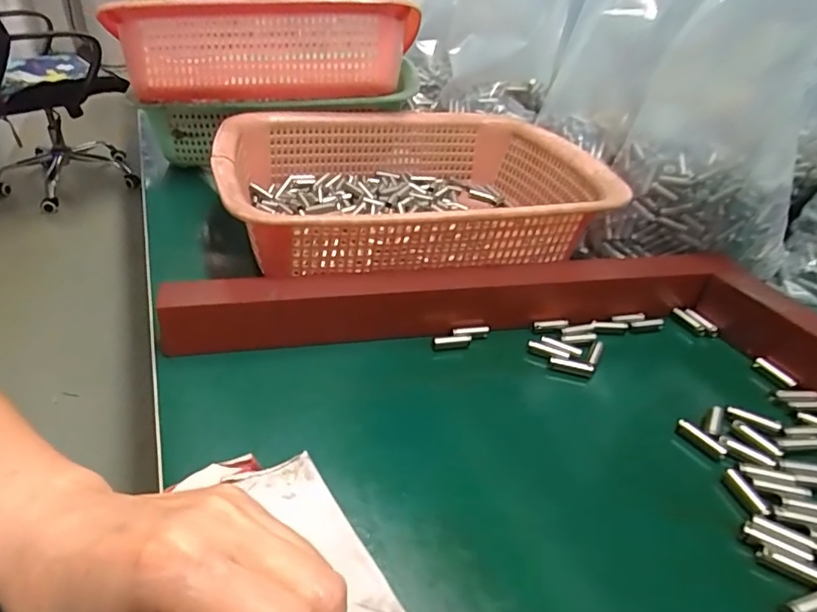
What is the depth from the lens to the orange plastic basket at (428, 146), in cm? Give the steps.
Edge pixels: (217, 193), (631, 193)
True size parallel to the image plane ≈ 34.1 cm
Size in pixels = 631 - 217 = 414 px
Focal length ≈ 520 px
Distance = focal length * true size / size in pixels = 520 * 34.1 / 414 = 42.8 cm
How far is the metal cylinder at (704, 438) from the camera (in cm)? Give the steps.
Edge pixels: (677, 422), (725, 457)
True size parallel to the image plane ≈ 3.1 cm
Size in pixels = sqrt((725 - 677)^2 + (457 - 422)^2) = 59 px
Distance = focal length * true size / size in pixels = 520 * 3.1 / 59 = 27.3 cm
